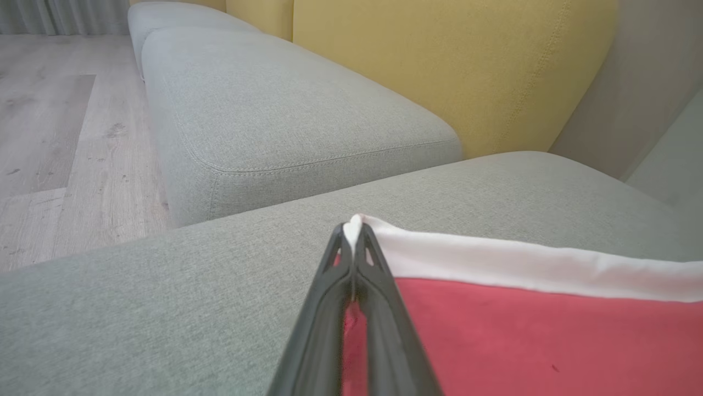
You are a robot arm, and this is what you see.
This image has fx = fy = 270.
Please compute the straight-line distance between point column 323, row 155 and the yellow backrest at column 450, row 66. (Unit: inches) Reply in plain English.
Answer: That's roughly 17.3 in.
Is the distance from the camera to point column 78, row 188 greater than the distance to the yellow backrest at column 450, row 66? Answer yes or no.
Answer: yes
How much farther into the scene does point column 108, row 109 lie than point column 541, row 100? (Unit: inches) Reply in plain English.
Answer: Roughly 23.1 in farther from the camera.
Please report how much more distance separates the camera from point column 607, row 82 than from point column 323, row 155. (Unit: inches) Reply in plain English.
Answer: By about 8.5 in.
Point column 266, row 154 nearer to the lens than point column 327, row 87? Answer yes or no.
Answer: yes
